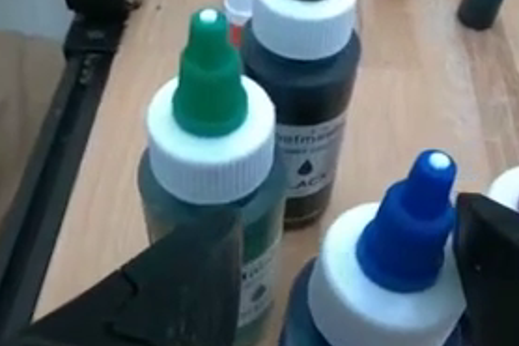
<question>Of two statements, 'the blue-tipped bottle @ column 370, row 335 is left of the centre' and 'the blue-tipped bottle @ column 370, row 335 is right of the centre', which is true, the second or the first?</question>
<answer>the second</answer>
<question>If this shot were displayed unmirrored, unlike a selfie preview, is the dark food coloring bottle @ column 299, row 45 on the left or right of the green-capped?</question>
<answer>right</answer>
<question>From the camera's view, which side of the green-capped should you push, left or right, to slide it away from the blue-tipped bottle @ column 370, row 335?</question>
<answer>right</answer>
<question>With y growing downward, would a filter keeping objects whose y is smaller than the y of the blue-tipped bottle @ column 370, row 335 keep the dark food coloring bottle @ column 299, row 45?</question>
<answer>yes</answer>
